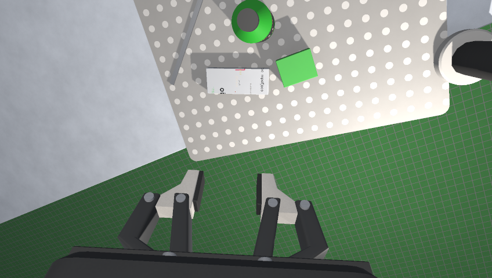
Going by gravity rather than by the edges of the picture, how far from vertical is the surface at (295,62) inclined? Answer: about 90 deg
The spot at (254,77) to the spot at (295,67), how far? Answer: about 3.1 inches
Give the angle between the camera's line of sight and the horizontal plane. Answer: about 68 deg
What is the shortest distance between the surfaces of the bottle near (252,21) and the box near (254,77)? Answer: about 1.8 inches
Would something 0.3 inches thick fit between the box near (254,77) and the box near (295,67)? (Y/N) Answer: Y
